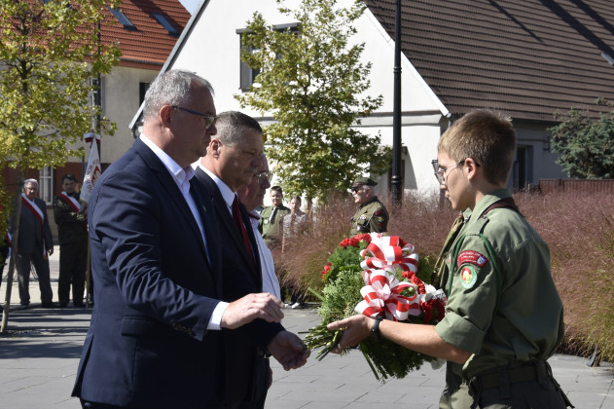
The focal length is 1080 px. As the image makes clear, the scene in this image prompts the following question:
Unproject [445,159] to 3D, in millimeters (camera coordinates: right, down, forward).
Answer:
(460, -151, 3586)

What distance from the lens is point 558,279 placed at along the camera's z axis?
10.8 m

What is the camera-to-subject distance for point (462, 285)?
3.38m

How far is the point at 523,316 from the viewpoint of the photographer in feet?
11.3

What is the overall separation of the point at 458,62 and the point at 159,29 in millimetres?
17586

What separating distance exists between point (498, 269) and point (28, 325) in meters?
12.0

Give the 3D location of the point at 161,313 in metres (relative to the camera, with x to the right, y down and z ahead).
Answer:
(-0.47, 0.35, 3.47)

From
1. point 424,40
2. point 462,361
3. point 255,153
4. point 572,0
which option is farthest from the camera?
point 572,0

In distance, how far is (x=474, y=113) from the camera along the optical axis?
11.8 feet

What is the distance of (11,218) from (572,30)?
26456 mm

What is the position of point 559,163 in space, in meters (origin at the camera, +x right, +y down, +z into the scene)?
(7.00, -1.15, 29.82)

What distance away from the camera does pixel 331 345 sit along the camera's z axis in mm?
3860

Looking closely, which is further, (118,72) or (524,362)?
(118,72)

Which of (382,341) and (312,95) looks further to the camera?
(312,95)

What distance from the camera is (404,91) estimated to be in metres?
28.8

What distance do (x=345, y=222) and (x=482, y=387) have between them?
42.7ft

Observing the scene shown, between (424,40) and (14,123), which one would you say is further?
(424,40)

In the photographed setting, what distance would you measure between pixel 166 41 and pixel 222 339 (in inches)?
1617

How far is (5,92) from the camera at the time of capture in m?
15.0

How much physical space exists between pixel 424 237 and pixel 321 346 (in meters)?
11.0

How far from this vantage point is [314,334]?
3.90 m

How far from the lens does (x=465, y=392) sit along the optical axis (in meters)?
3.54

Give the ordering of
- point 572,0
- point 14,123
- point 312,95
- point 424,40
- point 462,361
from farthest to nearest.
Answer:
point 572,0, point 424,40, point 312,95, point 14,123, point 462,361
